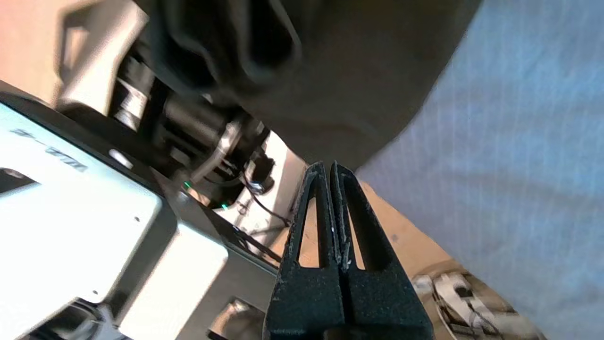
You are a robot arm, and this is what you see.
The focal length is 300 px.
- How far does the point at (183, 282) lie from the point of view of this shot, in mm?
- about 293 mm
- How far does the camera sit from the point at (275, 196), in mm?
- about 627 mm
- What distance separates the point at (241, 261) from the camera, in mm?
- about 290 mm
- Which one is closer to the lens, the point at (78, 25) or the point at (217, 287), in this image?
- the point at (217, 287)
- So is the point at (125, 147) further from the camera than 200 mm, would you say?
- yep
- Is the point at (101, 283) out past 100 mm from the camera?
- yep
